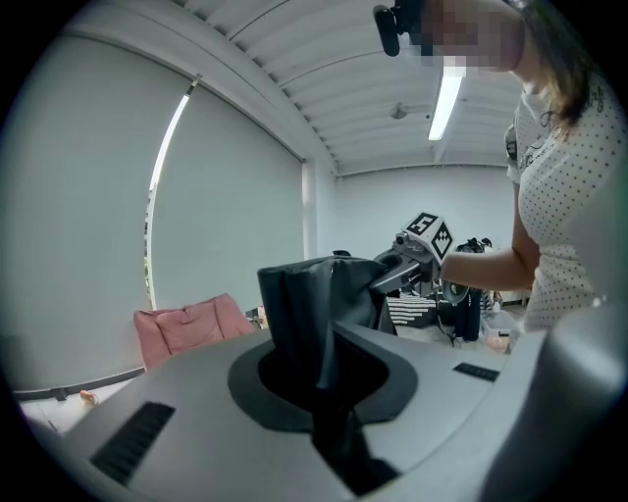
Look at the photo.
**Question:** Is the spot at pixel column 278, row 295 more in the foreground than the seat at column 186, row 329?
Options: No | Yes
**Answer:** Yes

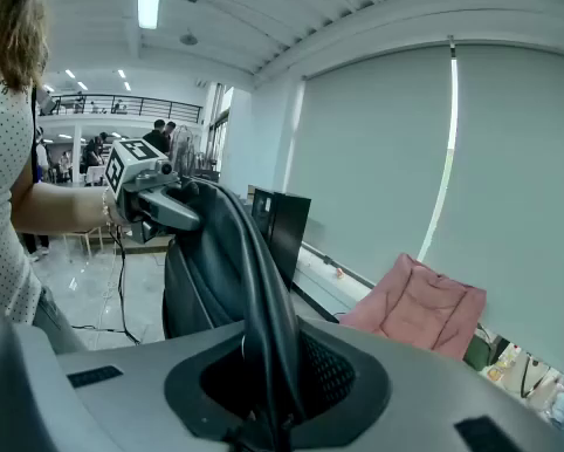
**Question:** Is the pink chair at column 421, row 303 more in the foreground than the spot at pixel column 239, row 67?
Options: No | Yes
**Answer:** Yes

